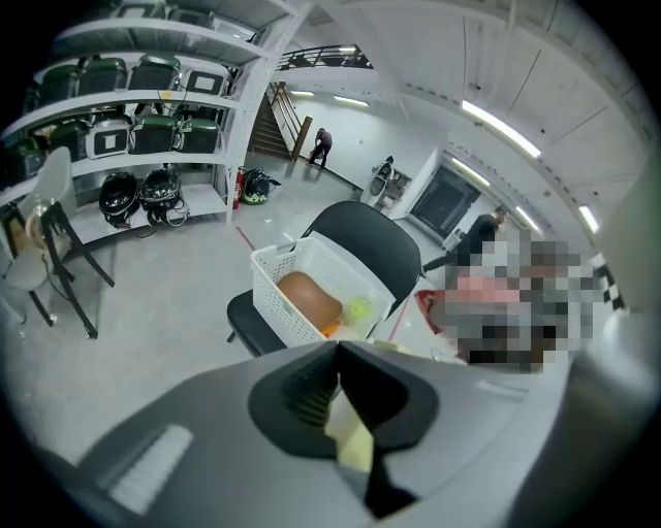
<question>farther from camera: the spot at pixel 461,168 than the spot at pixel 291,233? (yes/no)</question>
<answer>Yes</answer>
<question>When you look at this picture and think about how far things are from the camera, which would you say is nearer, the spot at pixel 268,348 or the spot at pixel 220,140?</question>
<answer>spot at pixel 268,348</answer>
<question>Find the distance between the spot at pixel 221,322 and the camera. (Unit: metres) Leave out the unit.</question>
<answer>0.71</answer>
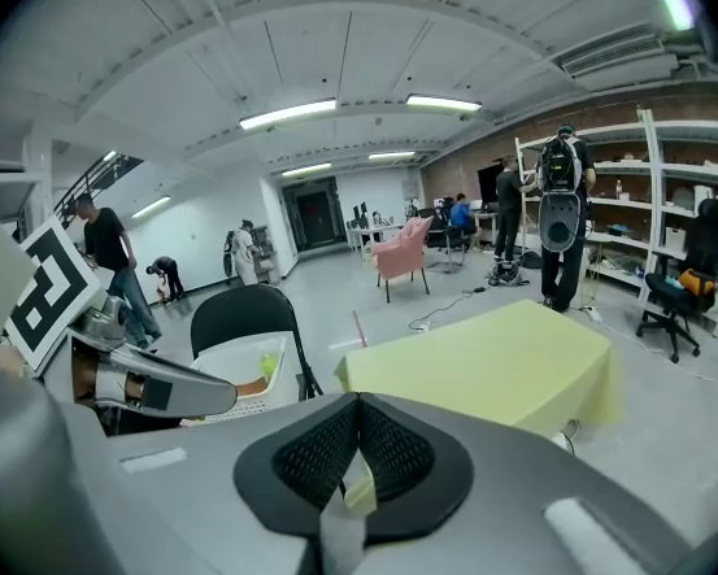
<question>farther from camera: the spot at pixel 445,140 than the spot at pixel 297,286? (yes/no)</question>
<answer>Yes</answer>
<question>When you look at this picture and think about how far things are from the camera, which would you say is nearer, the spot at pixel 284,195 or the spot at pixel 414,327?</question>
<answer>spot at pixel 414,327</answer>
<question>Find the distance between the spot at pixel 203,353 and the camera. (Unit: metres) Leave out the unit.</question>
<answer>0.61</answer>
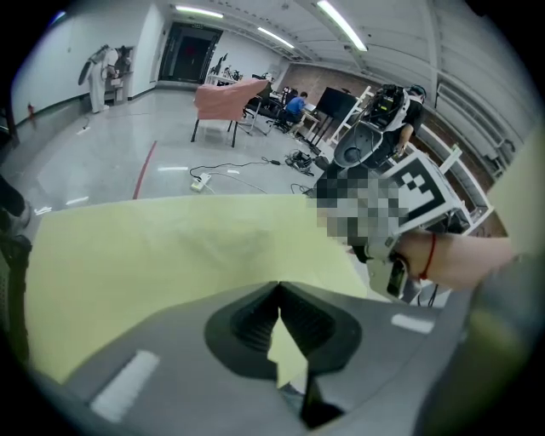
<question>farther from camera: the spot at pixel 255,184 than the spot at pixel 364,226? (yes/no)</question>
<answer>Yes</answer>
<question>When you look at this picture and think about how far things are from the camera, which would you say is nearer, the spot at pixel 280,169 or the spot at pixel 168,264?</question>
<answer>spot at pixel 168,264</answer>
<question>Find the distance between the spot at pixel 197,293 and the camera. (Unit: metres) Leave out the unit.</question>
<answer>0.20</answer>
